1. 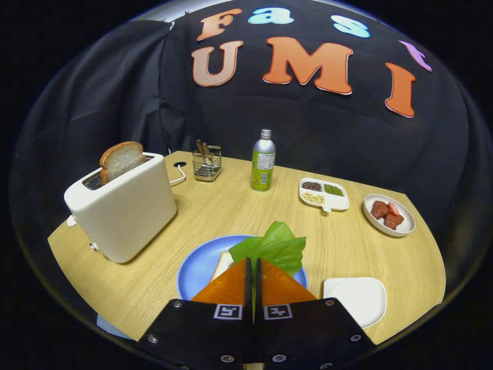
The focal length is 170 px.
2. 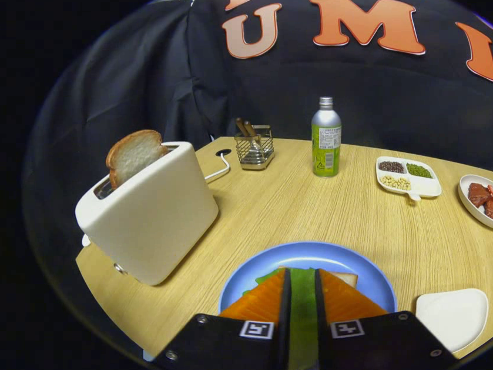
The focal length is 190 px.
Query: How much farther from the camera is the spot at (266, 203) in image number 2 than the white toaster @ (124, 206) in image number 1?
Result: 155 millimeters
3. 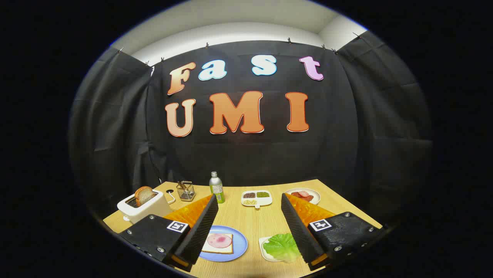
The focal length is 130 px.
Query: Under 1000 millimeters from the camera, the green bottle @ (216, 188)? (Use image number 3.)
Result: yes
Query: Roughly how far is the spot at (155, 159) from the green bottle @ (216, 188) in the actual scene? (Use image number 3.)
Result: 743 millimeters
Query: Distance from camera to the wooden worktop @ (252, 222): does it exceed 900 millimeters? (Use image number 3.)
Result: no
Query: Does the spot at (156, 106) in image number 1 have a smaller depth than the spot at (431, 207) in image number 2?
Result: no
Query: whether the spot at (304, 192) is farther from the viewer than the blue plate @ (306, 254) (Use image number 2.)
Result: yes
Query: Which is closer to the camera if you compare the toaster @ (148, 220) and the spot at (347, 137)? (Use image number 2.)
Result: the toaster @ (148, 220)
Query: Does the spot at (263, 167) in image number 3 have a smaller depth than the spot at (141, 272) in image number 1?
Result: no
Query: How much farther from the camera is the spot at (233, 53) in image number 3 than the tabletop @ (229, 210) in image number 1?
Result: 355 millimeters
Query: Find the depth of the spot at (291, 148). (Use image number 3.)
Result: 800 millimeters
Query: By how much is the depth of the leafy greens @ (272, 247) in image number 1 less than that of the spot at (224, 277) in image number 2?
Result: 89 millimeters
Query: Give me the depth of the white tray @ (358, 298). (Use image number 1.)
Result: 169 millimeters
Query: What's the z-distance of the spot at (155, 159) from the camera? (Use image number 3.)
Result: 866 millimeters
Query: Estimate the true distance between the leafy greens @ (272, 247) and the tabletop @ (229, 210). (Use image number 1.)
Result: 262 millimeters
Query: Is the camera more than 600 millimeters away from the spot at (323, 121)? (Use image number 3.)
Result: yes
